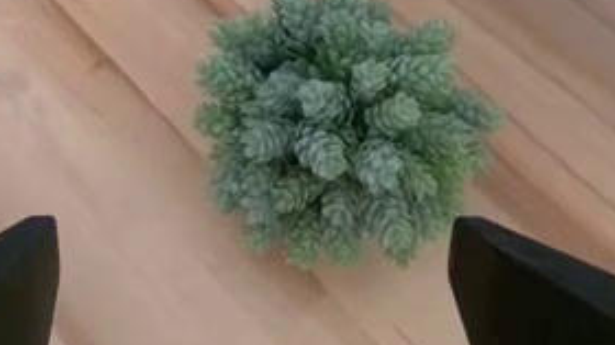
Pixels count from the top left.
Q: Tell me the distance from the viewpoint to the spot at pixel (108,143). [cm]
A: 45.9
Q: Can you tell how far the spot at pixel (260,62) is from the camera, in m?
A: 0.370
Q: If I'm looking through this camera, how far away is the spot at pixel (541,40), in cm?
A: 49.7
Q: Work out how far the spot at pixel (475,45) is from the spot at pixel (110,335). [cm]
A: 30.0
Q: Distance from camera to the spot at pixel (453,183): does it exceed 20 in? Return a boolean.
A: false
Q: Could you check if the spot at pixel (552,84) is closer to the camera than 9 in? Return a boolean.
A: false
